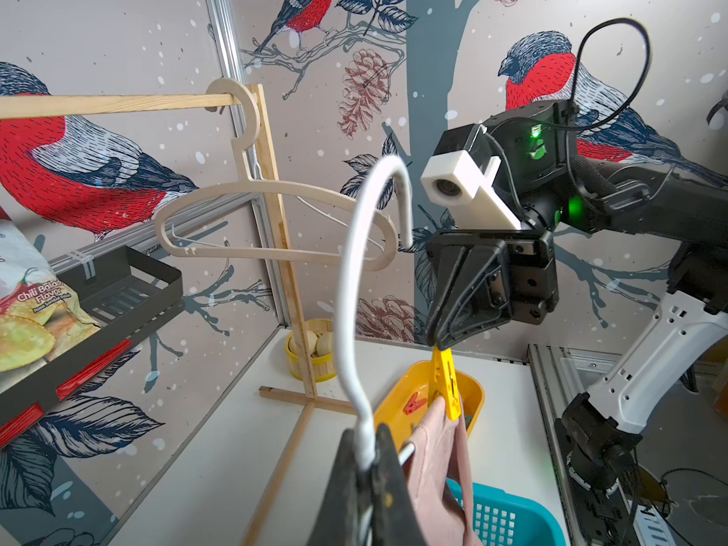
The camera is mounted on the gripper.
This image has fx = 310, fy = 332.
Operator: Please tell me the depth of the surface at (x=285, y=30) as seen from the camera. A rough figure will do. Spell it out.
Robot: twenty-six inches
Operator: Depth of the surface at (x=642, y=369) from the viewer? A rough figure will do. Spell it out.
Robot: seventeen inches
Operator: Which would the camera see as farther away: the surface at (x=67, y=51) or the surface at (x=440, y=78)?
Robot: the surface at (x=440, y=78)
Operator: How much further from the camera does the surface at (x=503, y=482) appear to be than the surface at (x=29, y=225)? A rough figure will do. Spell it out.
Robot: five inches
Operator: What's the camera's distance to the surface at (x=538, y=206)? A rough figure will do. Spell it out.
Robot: eleven inches
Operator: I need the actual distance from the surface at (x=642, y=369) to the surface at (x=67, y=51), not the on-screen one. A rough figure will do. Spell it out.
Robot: thirty-six inches
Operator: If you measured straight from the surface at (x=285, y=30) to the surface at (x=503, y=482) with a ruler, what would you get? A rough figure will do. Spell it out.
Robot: thirty-seven inches
